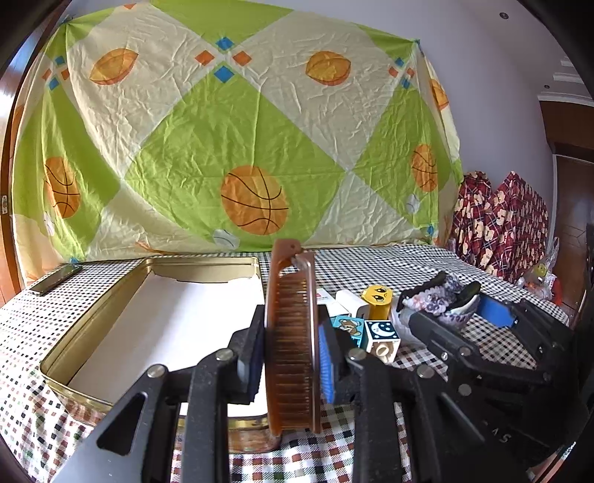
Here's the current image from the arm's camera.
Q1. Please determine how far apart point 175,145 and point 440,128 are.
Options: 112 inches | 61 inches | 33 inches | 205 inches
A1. 33 inches

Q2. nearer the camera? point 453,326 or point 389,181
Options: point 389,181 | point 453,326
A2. point 453,326

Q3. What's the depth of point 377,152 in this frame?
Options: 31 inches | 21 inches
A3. 21 inches

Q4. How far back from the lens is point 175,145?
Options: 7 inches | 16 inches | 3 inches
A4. 16 inches

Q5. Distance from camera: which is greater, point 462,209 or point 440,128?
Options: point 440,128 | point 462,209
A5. point 462,209

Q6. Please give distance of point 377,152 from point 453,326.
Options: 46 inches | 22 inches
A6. 22 inches

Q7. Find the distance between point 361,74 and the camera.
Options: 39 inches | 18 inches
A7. 18 inches

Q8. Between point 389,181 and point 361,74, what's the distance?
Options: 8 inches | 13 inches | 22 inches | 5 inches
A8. 13 inches

